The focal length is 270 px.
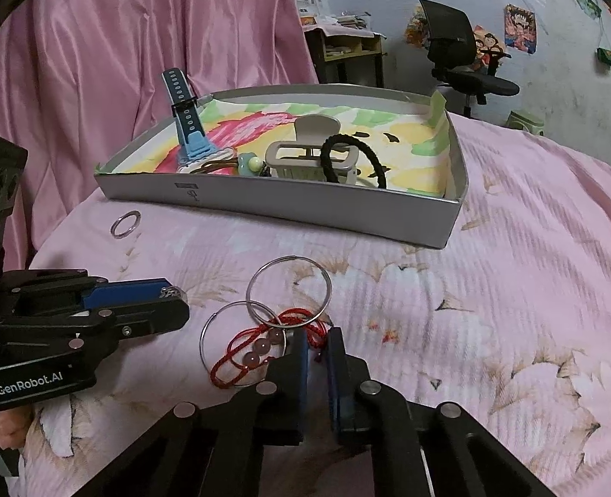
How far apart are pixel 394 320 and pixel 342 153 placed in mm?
119

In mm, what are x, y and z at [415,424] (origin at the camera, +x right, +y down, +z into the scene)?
(32, 51, 59)

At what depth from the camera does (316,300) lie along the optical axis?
13.8 centimetres

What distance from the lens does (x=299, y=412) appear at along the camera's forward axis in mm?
67

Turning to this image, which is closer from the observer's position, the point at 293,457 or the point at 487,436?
the point at 487,436

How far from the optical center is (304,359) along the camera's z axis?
0.095m

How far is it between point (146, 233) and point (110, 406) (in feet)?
0.482

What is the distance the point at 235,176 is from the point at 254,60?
94.8cm

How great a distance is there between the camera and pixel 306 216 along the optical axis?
0.175 metres

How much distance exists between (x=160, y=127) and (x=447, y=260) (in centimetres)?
38.2

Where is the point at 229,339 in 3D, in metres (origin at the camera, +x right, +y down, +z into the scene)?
(-0.039, 0.046, 0.126)

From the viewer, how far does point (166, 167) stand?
263 mm

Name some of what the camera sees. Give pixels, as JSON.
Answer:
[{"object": "black hair tie", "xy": [353, 159]}, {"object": "pink curtain", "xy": [138, 64]}, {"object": "red cord bracelet", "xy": [250, 351]}]

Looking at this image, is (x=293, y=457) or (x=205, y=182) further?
(x=205, y=182)

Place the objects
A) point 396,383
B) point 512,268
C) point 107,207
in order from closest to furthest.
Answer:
1. point 396,383
2. point 512,268
3. point 107,207

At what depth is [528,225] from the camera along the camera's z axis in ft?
0.515

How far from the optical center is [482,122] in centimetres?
42.3

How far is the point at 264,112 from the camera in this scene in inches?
14.03
